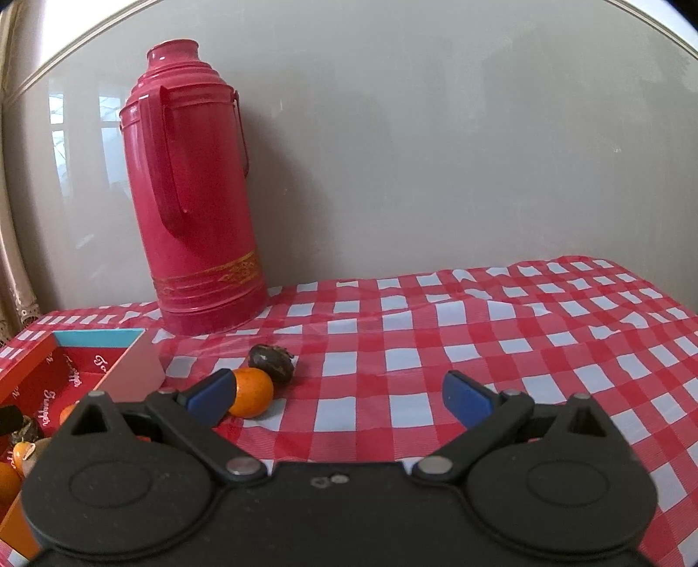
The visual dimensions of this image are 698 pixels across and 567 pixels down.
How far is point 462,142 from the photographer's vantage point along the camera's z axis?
407mm

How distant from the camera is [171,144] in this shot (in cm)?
26.8

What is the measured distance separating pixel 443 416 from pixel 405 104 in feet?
1.296

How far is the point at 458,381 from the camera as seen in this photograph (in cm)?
11.6

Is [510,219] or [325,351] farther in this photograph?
[510,219]

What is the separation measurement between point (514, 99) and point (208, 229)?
0.464m

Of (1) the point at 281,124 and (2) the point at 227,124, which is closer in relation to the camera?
(2) the point at 227,124

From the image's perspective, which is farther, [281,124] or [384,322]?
[281,124]

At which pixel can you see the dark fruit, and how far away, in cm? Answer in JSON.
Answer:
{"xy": [271, 359], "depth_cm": 25.3}

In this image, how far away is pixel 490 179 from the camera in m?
0.425

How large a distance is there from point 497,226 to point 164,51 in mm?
524

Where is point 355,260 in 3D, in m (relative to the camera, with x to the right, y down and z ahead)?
(0.023, -0.053, 0.484)

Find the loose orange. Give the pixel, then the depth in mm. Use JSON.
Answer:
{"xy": [253, 391], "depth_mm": 224}

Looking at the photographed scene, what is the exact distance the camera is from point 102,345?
0.277 meters

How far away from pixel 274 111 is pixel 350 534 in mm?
477

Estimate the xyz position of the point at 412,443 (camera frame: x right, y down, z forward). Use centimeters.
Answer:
(4.9, 9.9, 19.9)

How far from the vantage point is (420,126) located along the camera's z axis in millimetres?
402

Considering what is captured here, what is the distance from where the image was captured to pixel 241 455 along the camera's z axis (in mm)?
60

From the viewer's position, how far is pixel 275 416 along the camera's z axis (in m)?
0.237
